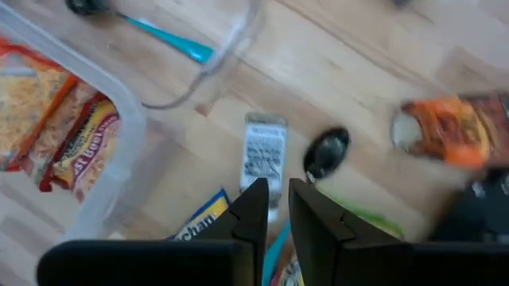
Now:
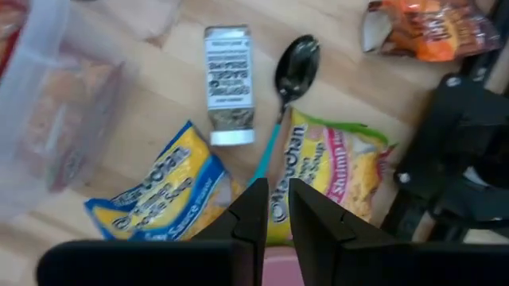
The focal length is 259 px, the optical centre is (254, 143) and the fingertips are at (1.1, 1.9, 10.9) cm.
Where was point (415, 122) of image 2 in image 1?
[434, 218]
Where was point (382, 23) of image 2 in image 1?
[412, 124]
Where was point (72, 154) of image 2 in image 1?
[120, 207]
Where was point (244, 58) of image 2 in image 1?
[278, 147]
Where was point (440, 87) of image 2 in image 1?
[465, 190]
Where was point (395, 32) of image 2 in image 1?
[424, 137]
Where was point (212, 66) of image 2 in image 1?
[250, 148]
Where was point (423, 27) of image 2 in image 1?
[453, 131]
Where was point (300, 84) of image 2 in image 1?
[325, 170]
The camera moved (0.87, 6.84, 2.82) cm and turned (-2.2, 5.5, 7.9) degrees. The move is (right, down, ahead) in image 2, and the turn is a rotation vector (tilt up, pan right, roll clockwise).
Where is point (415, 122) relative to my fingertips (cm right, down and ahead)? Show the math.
Same point in image 1: (434, 218)
Lens distortion: small
Corrected for the turn = (434, 218) rotated by (2.2, -5.5, -7.9) degrees = (405, 181)
Disparity in y = 181 - 122 = 59 px
Pixels from centre = 181 - 143 = 38 px
Depth = (focal length * move down - pixels from centre * move ahead) / disparity = (259 * 6.84 - 38 * 2.82) / 59 = (1771.56 - 107.16) / 59 = 1664.4 / 59 = 28.2 cm
Right of the camera = (x - centre x) * depth / focal length = (415 - 254) * 28.2 / 259 = 17.5 cm
Down from the camera = (y - centre y) * depth / focal length = (122 - 143) * 28.2 / 259 = -2.3 cm
From the fingertips = (right, down, depth) - fingertips = (17.5, -2.3, 28.2) - (1.1, 1.9, 10.9) = (16.4, -4.2, 17.3) cm
Would the fingertips close on that exact spot? no
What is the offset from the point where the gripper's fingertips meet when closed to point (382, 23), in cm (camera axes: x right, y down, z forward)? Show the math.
Same point in image 1: (412, 124)
Lens distortion: small
Corrected for the turn = (412, 124) rotated by (2.2, -5.5, -7.9) degrees = (376, 96)
Disparity in y = 96 - 23 = 73 px
Pixels from centre = 96 - 143 = -47 px
Depth = (focal length * move down - pixels from centre * move ahead) / disparity = (259 * 6.84 - (-47) * 2.82) / 73 = (1771.56 - (-132.54)) / 73 = 1904.1 / 73 = 26.1 cm
Right of the camera ~ 12.9 cm
Down from the camera ~ -12.3 cm
From the fingertips = (right, down, depth) - fingertips = (12.9, -12.3, 26.1) - (1.1, 1.9, 10.9) = (11.8, -14.2, 15.2) cm
Would the fingertips close on that exact spot? no
